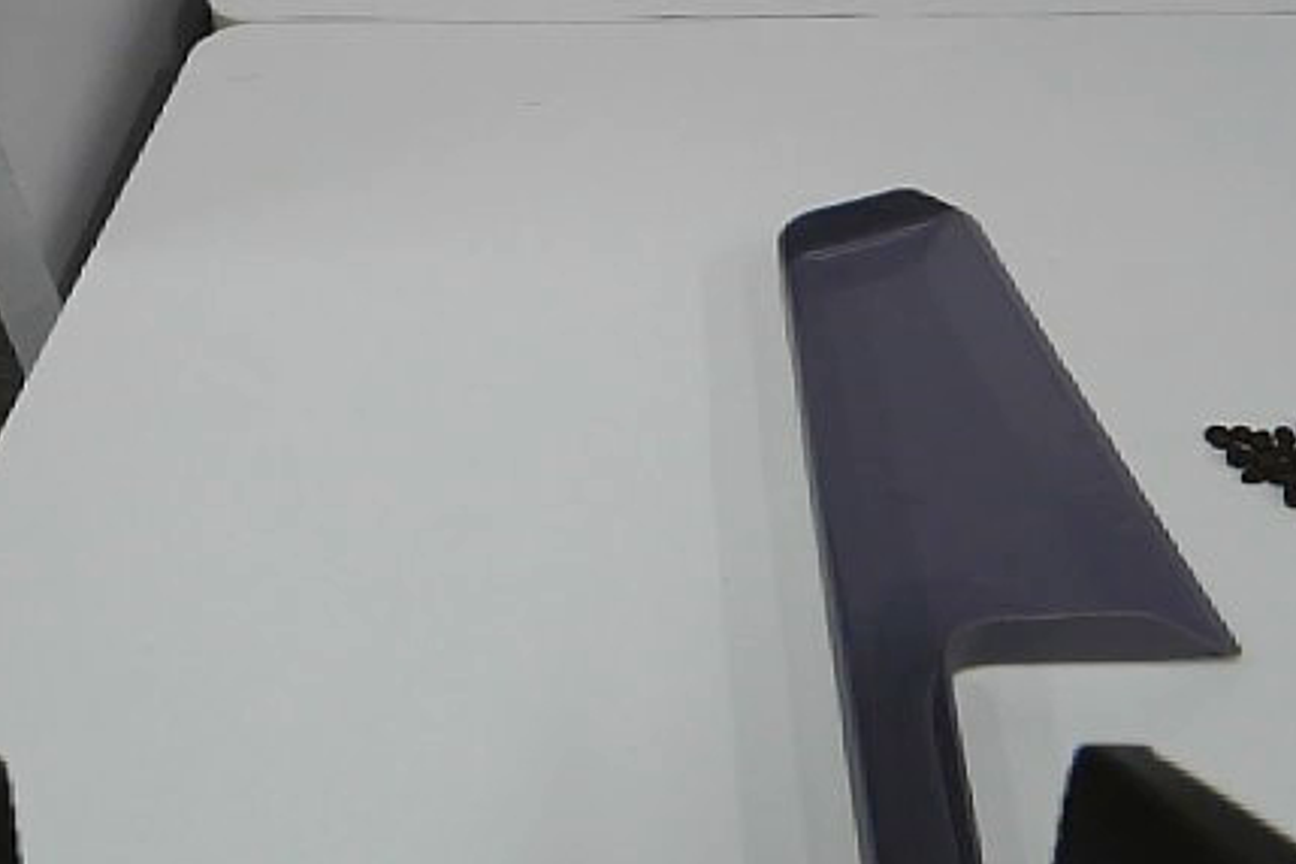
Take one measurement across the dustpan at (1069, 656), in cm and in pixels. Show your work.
Physical size ≈ 11.3 cm
Opposite edges: (838, 688), (1230, 635)
Size in pixels = sqrt((1230 - 838)^2 + (688 - 635)^2) = 396 px
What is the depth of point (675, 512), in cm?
47.4
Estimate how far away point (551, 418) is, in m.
0.505
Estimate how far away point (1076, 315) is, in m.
0.522
